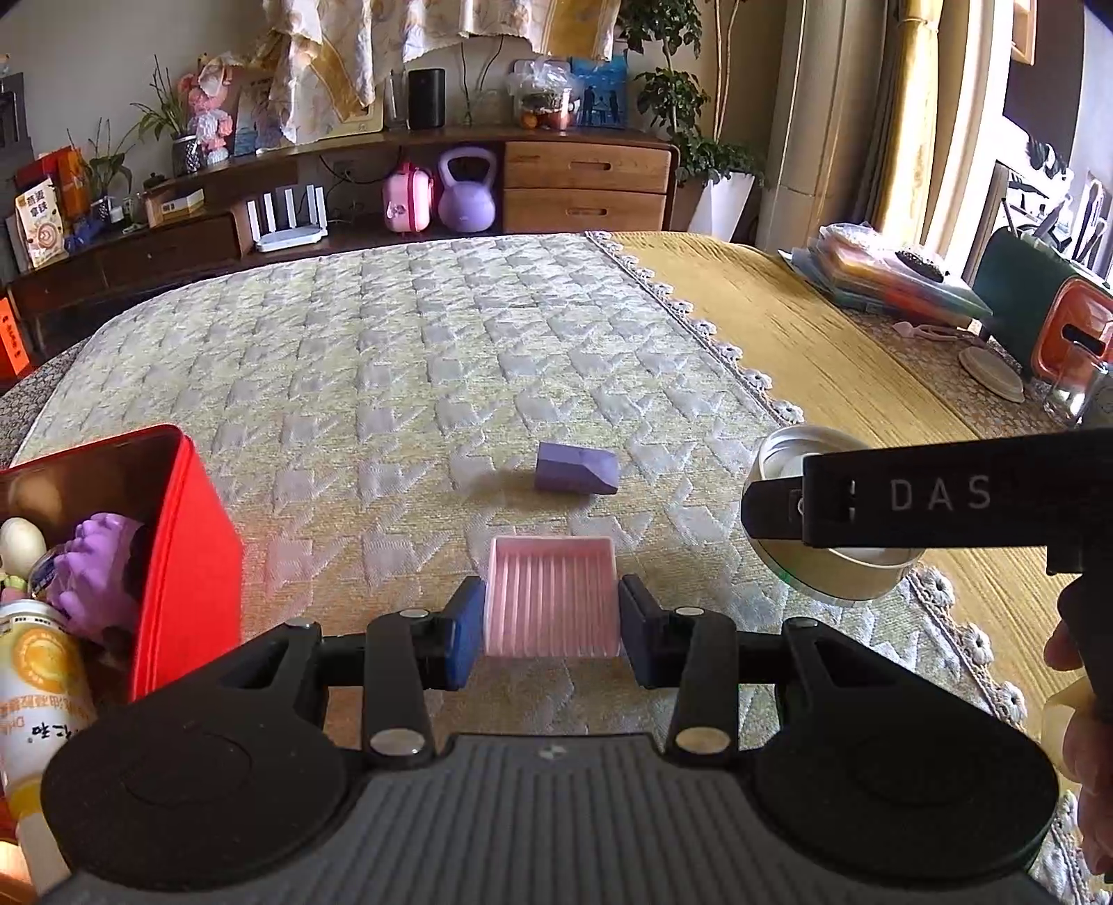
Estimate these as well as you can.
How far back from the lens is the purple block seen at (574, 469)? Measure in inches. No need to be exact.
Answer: Along the camera's viewing axis, the purple block seen at (574, 469) is 9 inches out.
